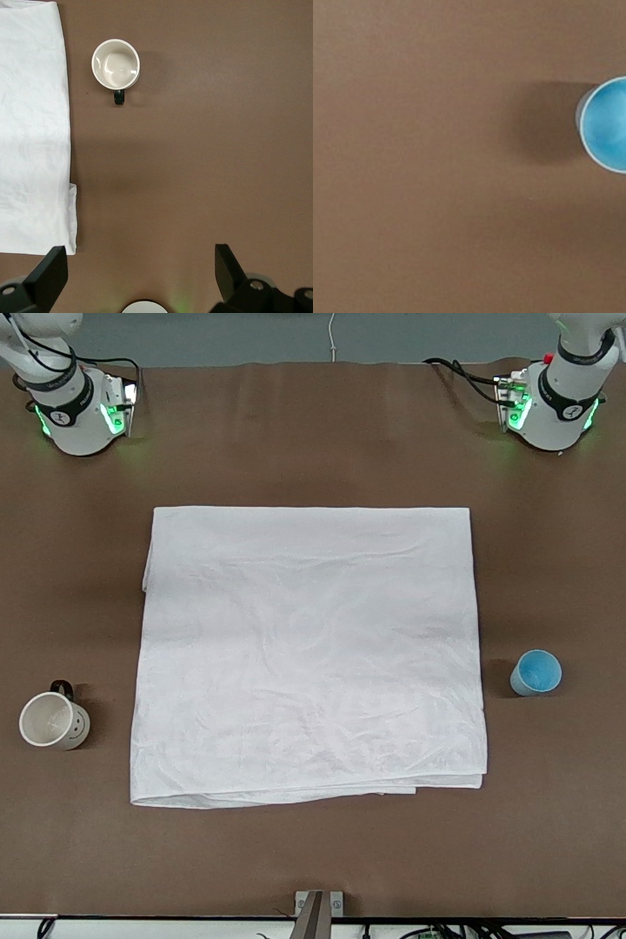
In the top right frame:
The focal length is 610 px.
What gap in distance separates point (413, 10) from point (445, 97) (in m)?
0.083

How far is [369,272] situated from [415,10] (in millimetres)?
249

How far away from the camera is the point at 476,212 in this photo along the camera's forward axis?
1.887 feet

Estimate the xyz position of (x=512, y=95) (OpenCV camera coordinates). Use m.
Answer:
(0.039, -0.056, 0.559)

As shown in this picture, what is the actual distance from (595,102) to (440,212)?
17.5 centimetres

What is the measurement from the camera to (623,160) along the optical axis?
51.7cm

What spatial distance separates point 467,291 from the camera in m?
0.587

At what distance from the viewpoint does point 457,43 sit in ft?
1.810

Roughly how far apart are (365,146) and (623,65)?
0.247 metres

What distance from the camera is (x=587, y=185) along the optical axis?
1.875ft

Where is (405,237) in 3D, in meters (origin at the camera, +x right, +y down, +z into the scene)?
(-0.060, 0.076, 0.579)

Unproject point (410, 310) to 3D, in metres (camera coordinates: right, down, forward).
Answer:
(-0.057, 0.148, 0.591)

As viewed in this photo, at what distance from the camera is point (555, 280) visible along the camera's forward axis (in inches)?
23.04

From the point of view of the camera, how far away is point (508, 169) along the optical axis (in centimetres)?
56.9

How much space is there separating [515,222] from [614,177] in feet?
0.327

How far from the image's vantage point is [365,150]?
0.567m

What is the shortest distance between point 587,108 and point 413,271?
0.223m

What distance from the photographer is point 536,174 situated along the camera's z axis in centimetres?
57.0
